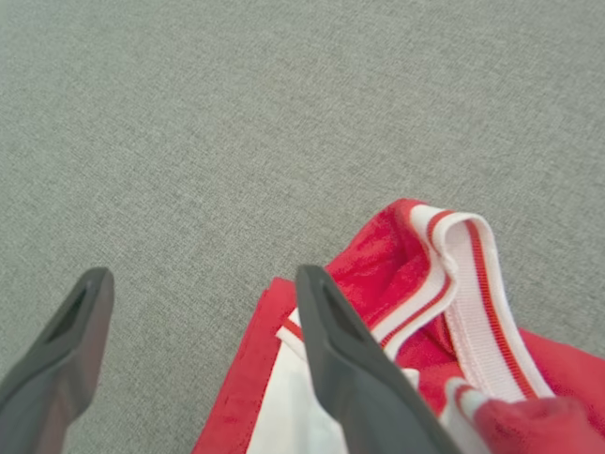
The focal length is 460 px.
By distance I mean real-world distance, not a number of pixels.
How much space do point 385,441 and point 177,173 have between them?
0.210 m

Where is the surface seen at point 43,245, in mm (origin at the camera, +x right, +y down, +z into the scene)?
(-149, 10, 243)

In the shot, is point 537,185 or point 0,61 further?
point 0,61

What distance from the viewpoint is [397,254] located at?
7.67 inches

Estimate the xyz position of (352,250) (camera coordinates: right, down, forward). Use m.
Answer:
(0.019, 0.010, 0.199)

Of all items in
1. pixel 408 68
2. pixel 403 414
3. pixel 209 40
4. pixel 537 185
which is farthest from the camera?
pixel 209 40

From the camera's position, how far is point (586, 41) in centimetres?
27.6

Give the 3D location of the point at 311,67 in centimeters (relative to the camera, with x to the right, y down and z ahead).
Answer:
(0.4, -9.2, 28.0)

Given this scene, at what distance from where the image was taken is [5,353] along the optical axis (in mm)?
223

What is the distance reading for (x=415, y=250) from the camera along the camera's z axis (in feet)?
0.613

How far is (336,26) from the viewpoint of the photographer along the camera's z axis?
0.966ft

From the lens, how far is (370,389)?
0.249 ft

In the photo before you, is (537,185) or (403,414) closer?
(403,414)

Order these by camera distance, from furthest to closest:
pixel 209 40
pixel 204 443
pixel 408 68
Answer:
pixel 209 40 → pixel 408 68 → pixel 204 443

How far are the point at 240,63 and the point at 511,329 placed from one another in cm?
20.6

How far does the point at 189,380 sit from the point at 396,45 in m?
0.215

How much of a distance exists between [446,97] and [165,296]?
176 millimetres

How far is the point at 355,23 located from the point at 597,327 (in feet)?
0.658

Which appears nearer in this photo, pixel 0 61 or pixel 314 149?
pixel 314 149

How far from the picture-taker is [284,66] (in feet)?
0.928

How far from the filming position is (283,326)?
0.197m

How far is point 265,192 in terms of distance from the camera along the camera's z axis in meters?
0.242

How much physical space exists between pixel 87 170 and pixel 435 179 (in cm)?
19.1
